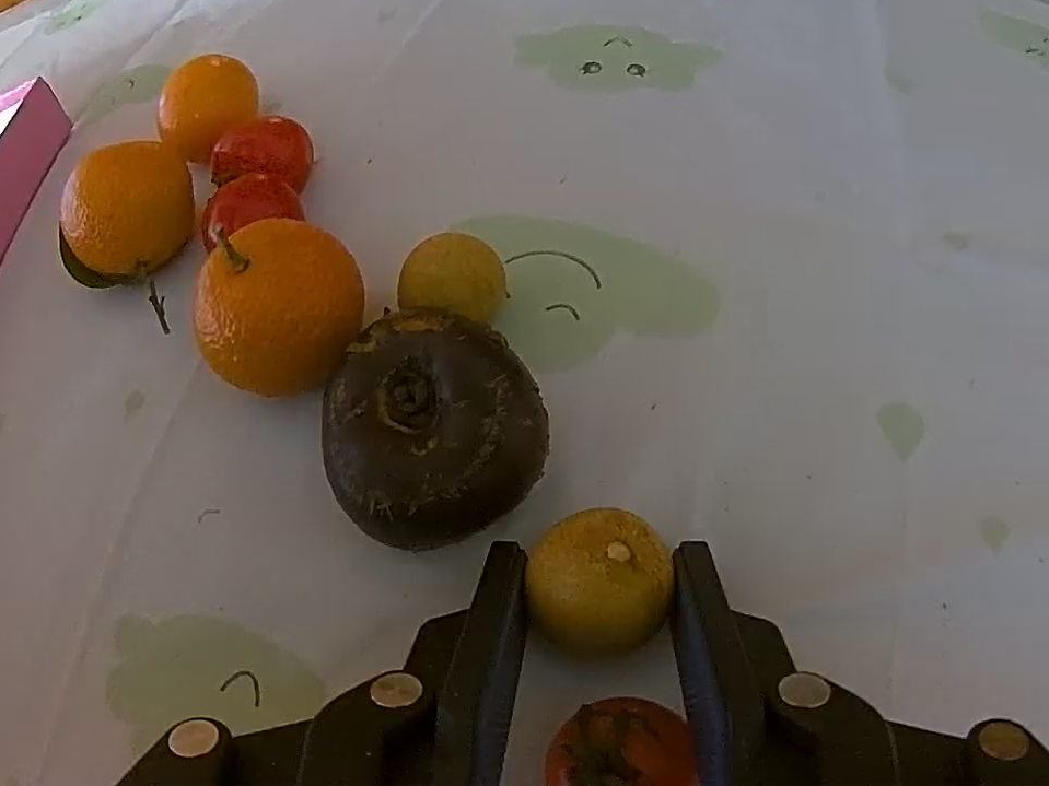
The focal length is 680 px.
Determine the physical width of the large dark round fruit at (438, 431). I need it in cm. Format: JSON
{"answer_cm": 4.2}

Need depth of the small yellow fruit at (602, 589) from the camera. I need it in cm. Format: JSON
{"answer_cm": 10.7}

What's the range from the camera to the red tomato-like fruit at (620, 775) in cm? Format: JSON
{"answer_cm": 9.1}

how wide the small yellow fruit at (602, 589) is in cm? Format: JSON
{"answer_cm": 2.5}

